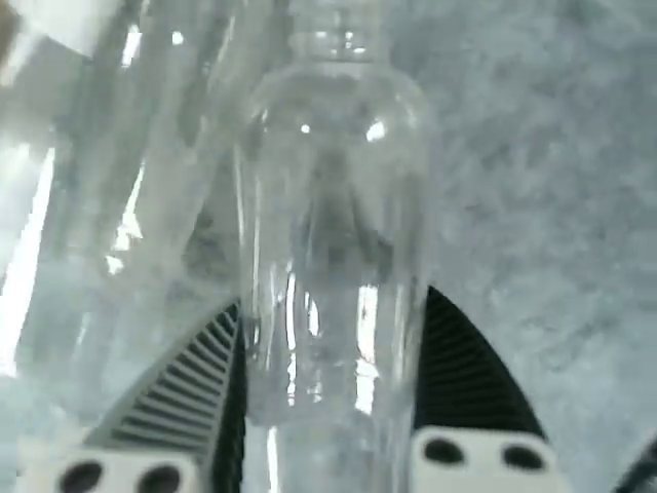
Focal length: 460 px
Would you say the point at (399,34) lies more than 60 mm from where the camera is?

yep

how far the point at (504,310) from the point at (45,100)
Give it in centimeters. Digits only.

13.6

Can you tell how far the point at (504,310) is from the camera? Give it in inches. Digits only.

5.3

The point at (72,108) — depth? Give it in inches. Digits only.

4.7

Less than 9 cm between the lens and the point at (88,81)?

nope

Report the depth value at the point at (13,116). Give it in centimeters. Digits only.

12.0

